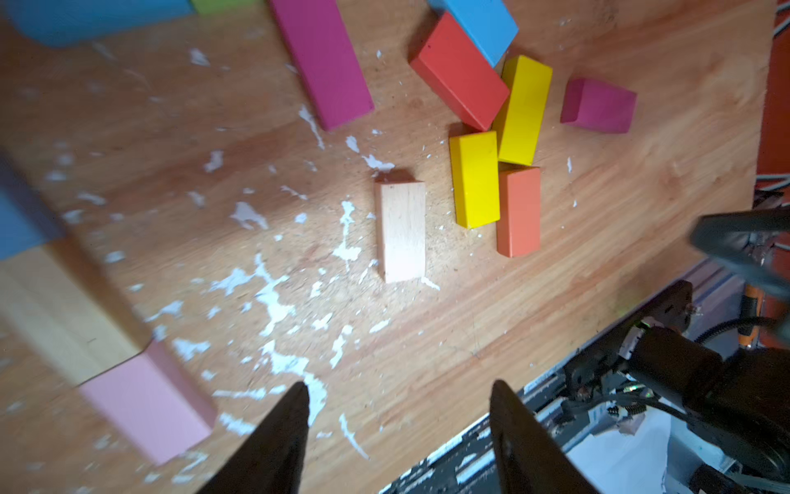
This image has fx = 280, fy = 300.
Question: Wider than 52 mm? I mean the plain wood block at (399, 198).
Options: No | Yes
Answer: No

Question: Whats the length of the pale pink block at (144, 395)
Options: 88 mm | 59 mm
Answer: 59 mm

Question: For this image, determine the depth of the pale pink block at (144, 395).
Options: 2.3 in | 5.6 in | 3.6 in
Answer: 5.6 in

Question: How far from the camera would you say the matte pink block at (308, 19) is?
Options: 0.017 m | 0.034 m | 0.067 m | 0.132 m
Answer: 0.132 m

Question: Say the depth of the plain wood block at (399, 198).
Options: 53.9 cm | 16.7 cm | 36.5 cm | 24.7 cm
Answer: 16.7 cm

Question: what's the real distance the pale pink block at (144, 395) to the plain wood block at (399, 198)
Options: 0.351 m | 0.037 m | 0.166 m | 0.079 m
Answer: 0.166 m

